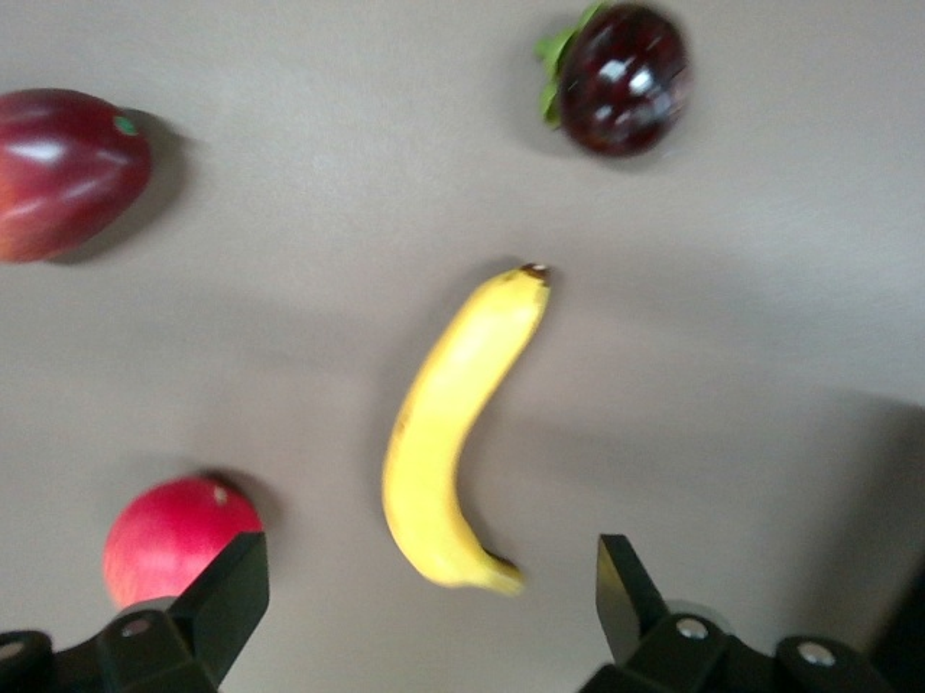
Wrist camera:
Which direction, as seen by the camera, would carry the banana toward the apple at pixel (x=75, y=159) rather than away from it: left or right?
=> left
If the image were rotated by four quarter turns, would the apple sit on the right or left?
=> left
